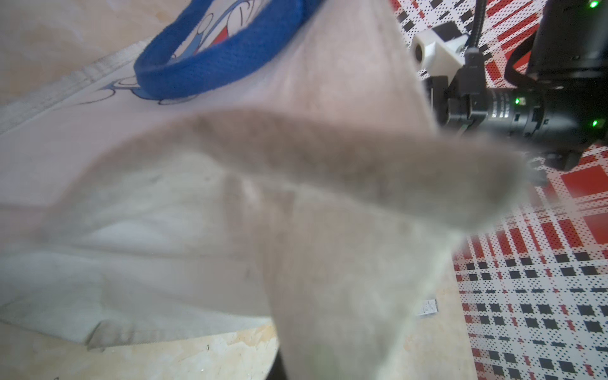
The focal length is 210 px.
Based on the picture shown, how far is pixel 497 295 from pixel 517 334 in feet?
0.293

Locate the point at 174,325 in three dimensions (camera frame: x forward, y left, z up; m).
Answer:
(0.202, 0.125, -0.123)

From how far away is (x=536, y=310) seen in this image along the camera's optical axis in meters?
0.548

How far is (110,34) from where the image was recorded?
256 mm

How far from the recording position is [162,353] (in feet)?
0.644

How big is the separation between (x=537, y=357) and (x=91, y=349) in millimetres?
865

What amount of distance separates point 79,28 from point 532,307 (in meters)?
1.016

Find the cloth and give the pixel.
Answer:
[329, 263]

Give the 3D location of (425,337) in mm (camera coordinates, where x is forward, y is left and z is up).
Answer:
(456, -255, -300)

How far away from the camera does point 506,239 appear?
644 millimetres

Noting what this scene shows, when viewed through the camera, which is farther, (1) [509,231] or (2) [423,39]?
(1) [509,231]

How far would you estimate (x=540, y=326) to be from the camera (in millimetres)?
534

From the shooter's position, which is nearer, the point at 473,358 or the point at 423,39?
the point at 423,39

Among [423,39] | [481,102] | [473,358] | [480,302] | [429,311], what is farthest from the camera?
[480,302]

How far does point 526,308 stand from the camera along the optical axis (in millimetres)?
564

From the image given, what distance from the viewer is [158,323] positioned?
19.7 centimetres

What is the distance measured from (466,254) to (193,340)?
0.823m

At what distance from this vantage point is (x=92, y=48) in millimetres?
240
